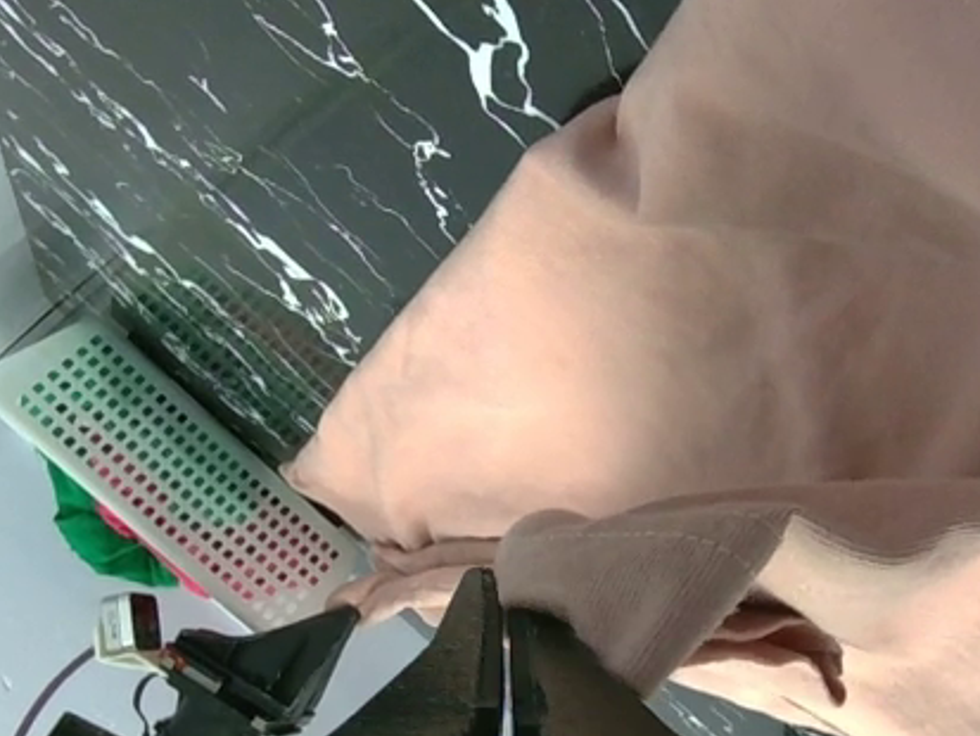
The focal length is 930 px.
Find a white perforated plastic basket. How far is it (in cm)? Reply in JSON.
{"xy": [84, 395], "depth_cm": 66.8}
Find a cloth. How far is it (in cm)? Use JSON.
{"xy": [843, 364], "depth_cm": 20.2}
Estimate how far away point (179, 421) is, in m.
0.696
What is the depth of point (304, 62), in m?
0.258
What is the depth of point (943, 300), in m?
0.167
